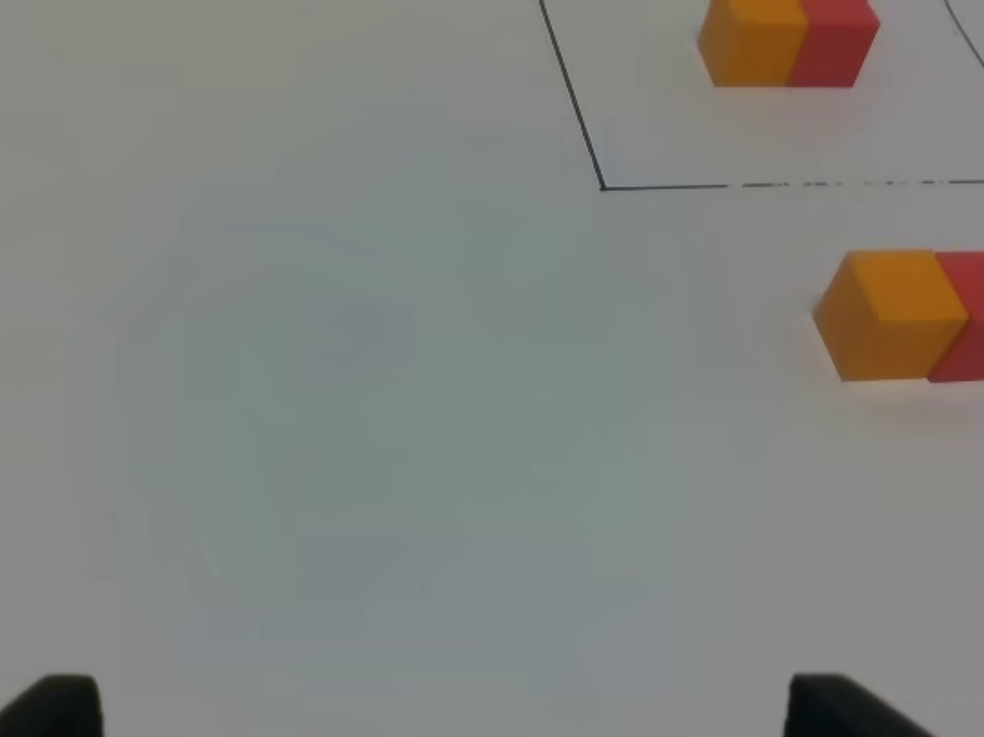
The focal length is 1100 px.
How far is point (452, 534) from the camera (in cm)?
33.5
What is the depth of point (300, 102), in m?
0.487
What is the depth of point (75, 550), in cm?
32.5
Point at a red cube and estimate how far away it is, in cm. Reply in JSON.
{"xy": [970, 307], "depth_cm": 37.1}
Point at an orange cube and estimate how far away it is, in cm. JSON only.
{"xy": [890, 314], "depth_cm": 37.0}
